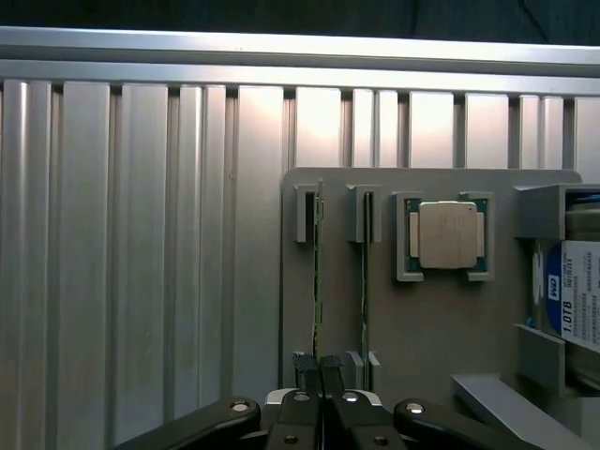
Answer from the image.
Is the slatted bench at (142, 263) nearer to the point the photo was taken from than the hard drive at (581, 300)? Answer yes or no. no
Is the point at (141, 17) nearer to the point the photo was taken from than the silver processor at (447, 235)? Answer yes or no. no
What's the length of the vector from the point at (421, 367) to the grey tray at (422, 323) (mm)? about 30 mm
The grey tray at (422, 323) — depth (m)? about 0.250 m
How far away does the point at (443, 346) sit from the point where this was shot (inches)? about 9.9 in
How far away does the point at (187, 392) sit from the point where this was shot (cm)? about 25.0 cm
